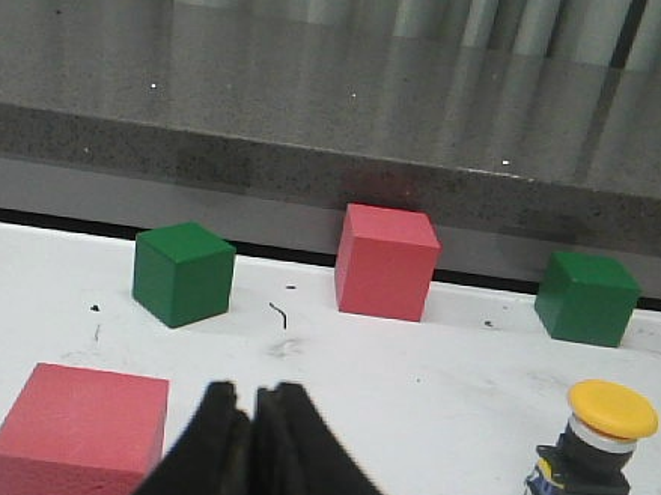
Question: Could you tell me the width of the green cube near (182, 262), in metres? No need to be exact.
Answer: approx. 0.06 m

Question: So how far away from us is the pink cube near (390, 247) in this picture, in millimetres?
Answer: approx. 500 mm

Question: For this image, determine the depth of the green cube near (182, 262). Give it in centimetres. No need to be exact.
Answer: approx. 46 cm

